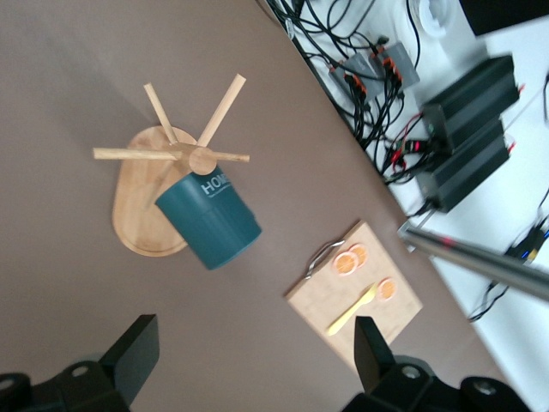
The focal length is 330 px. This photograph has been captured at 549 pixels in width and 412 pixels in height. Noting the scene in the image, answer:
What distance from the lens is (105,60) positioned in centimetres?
48.6

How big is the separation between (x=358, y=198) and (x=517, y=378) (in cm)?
103.7

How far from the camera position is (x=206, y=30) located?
1.750ft

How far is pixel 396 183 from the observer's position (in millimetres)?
765

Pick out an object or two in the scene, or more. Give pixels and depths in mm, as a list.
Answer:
- cup [210,223]: 340 mm

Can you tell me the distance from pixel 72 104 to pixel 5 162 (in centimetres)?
12.2

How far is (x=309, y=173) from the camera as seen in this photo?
665 millimetres

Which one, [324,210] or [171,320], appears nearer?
[171,320]

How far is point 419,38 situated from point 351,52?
0.606ft

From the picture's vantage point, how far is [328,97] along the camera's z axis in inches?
25.50

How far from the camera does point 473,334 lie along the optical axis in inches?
40.18

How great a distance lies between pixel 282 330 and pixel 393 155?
0.455m

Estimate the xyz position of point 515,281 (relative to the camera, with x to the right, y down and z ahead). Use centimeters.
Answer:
(40.1, 12.0, 55.5)

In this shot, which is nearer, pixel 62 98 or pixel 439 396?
pixel 439 396

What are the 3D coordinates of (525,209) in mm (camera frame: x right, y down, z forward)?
(756, 0, 1003)

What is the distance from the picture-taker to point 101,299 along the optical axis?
1.820 ft

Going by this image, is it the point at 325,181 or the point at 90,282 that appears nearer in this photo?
the point at 90,282

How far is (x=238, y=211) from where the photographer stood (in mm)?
358
